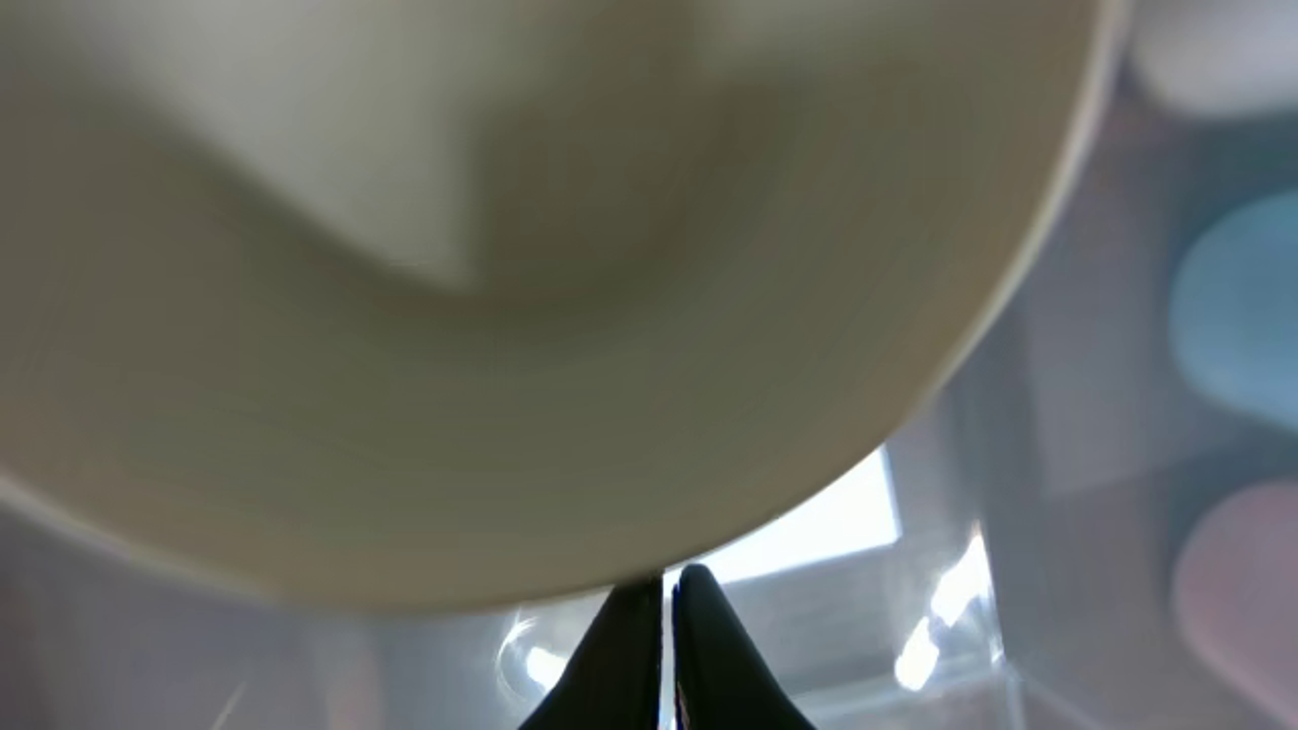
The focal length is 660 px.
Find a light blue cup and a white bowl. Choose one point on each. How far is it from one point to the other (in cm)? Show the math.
Light blue cup: pixel (1238, 280), depth ≈ 17.5 cm
White bowl: pixel (493, 280), depth ≈ 15.5 cm
Offset in the image plane ≈ 19.4 cm
Depth offset = 17.5 - 15.5 = 2.0 cm
Total distance = √(offset in the image plane² + depth offset²) = √(19.4² + 2.0²) = 19.5 cm
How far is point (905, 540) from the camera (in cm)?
17.4
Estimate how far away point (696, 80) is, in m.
0.15
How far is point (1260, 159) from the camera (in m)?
0.17
